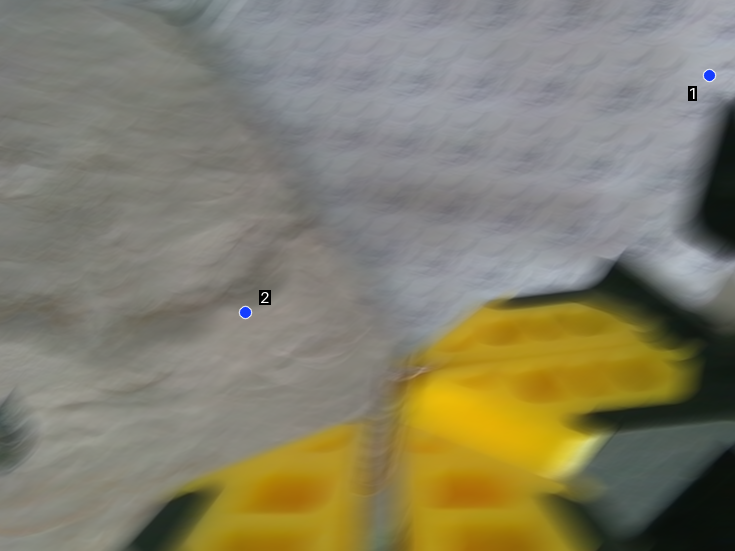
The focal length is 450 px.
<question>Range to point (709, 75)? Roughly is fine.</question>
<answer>Approximately 50 cm.</answer>
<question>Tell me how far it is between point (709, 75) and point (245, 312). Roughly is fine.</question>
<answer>It's about 58 cm.</answer>
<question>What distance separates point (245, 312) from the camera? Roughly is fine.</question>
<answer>Roughly 48 cm from the viewpoint.</answer>
